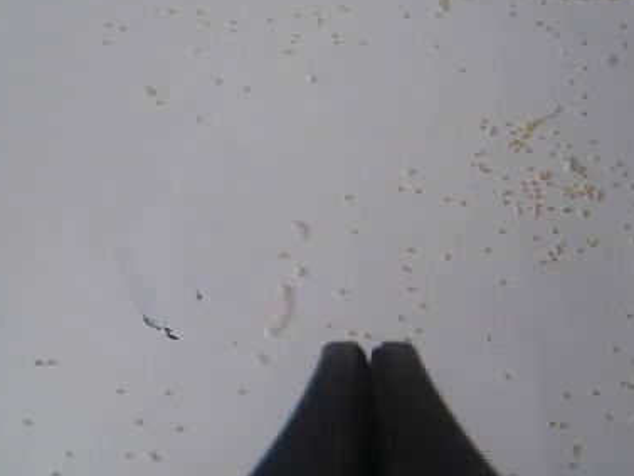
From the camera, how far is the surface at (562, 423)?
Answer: ~0.287 m
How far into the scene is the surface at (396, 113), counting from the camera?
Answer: ~0.315 m
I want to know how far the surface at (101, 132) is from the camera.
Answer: ~0.317 m
